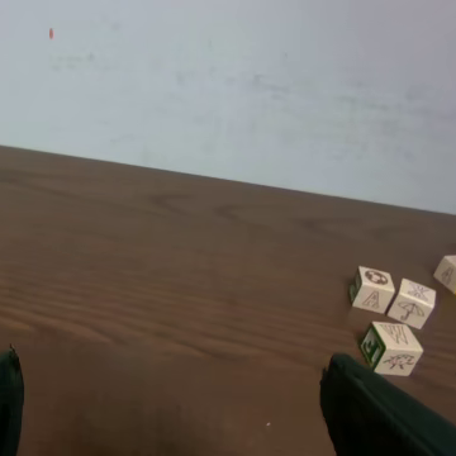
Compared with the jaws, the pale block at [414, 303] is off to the right.
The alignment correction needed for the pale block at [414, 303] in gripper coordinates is 8.6 inches right and 5.9 inches down.
